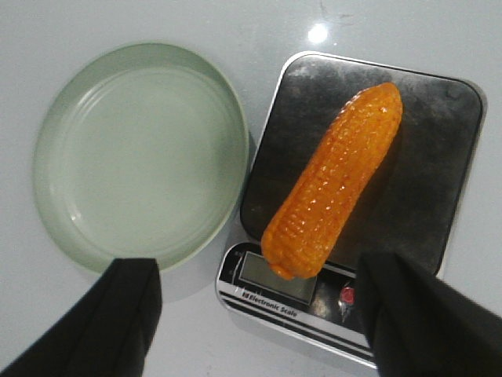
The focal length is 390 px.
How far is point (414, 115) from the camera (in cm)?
26.2
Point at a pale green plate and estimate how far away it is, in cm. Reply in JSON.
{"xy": [142, 151], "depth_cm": 33.9}
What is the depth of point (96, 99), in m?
0.354
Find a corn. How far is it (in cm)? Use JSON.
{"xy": [299, 239], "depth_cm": 22.7}
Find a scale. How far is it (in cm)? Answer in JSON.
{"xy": [403, 214], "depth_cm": 25.4}
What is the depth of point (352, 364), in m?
0.284
